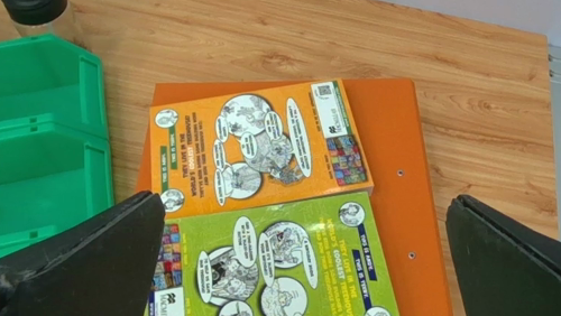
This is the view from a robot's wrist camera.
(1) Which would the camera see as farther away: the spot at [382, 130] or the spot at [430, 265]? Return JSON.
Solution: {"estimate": "spot at [382, 130]"}
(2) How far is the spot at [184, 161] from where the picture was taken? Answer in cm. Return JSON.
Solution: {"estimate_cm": 45.9}
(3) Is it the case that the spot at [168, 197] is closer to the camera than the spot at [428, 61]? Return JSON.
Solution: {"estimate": true}
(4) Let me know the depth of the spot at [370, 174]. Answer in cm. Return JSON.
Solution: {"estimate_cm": 46.8}
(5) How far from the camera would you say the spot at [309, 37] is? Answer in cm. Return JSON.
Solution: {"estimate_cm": 65.4}
